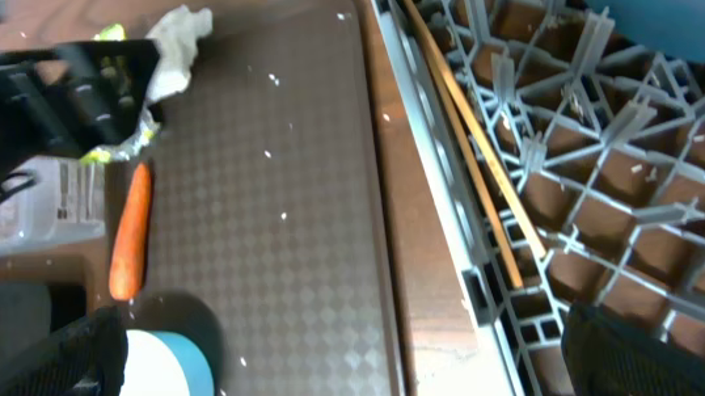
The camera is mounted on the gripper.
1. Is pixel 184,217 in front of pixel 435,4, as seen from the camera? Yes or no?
No.
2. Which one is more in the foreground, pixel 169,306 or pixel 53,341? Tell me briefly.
Pixel 53,341.
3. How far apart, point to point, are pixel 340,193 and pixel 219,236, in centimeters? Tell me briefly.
Just about 12.9 cm.
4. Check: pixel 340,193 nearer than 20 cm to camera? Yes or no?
No.
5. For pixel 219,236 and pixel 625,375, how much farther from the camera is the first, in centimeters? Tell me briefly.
Something like 33.1 cm.
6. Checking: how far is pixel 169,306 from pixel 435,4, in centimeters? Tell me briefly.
36.8 cm
